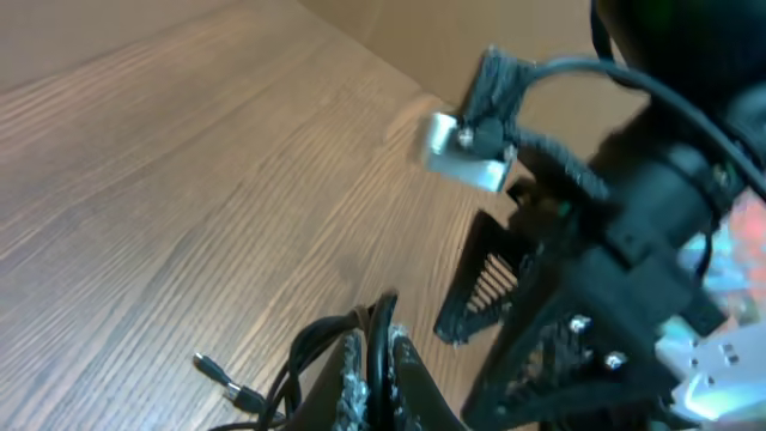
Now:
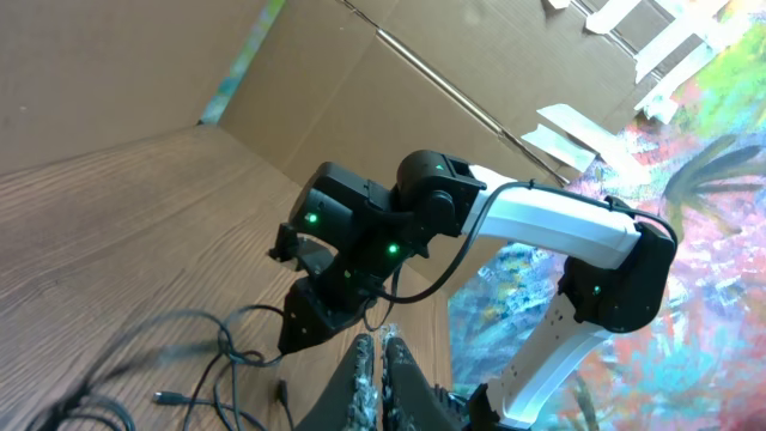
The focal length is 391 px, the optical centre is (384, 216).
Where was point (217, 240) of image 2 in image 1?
[281, 142]
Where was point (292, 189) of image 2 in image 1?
[377, 68]
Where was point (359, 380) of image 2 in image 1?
on the gripper
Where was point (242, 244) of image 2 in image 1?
[312, 146]
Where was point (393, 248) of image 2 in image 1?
moved
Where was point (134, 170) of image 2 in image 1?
[181, 61]
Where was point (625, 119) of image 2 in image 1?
out of view
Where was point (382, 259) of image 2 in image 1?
moved
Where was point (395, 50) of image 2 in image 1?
out of view
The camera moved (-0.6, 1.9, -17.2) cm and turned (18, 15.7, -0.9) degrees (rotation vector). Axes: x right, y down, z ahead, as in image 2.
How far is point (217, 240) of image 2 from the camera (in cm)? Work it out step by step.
Same point in image 1: (281, 142)
Lens distortion: small
With the camera's turn undone = (281, 142) rotated by (-18, -15.7, 0.9) degrees = (156, 263)
Shift in x = 156 - 217 = -61 px
Pixels from centre = 156 - 384 = -228 px
Depth = (focal length * move right - pixels from centre * move ahead) / shift = (391 * (-0.6) - (-228) * (-17.2)) / (-61) = (-234.6 - 3921.6) / (-61) = -4156.2 / (-61) = 68.1 cm
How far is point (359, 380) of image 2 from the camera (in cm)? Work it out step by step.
Same point in image 1: it moves with the camera, so can't triangulate
Depth by eye: about 6.9 cm
